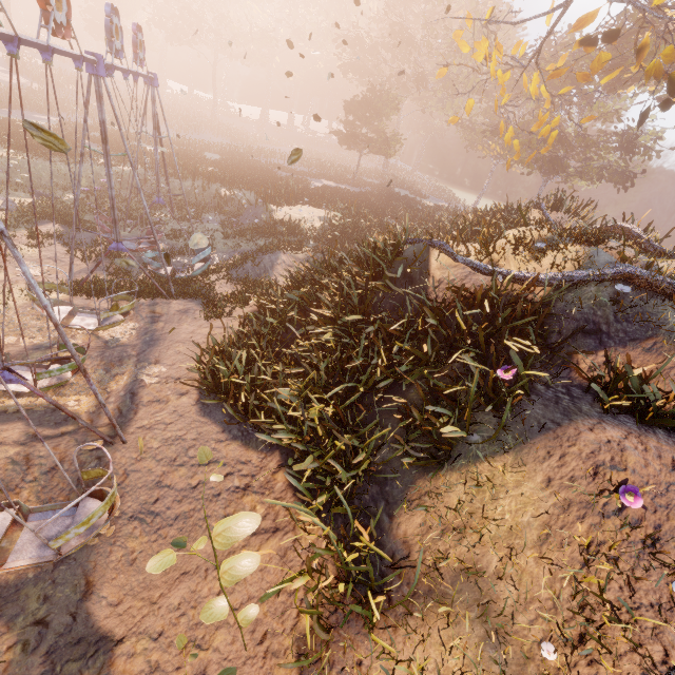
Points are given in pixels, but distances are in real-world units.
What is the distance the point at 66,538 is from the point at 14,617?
4.29 feet

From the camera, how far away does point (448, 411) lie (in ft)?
19.0

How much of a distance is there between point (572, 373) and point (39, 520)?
9.30 meters

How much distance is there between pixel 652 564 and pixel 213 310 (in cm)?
1129

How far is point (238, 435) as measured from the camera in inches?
289

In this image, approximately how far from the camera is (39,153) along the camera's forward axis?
1861 cm

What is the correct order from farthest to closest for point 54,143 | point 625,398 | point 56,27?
point 56,27 > point 625,398 > point 54,143

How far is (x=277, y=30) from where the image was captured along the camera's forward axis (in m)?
55.6

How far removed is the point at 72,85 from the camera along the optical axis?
41312mm

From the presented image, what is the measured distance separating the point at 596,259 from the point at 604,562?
6.05m

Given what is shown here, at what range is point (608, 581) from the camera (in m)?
3.98

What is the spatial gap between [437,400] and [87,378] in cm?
589

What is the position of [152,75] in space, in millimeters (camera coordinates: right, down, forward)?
(-6860, -9713, 12508)

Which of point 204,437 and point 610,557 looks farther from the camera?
point 204,437

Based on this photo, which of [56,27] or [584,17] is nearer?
[56,27]

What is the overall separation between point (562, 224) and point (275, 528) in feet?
55.3

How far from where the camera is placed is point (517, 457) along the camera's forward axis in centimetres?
511

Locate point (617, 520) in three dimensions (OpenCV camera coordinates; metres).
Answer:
(3.46, 2.26, 4.17)

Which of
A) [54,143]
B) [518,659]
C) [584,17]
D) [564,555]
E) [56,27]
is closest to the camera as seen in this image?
[54,143]

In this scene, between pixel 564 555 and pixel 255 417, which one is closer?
pixel 564 555

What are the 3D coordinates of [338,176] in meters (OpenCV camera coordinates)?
(0.06, -18.59, 39.00)

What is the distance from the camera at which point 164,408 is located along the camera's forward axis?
7.59 meters

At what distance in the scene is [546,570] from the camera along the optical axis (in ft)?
13.9
